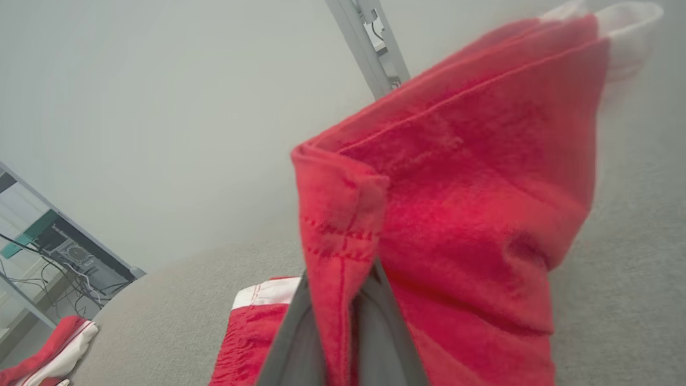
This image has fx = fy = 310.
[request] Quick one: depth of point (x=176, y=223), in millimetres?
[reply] 820 millimetres.
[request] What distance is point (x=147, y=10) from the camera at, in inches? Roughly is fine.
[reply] 21 inches.
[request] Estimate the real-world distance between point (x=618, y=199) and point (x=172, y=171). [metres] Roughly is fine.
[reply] 0.78 metres.
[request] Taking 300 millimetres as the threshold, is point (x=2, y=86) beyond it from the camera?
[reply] Yes.
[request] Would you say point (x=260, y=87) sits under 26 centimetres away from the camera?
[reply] No.
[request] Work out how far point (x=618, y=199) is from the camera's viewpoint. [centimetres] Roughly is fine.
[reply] 19 centimetres.
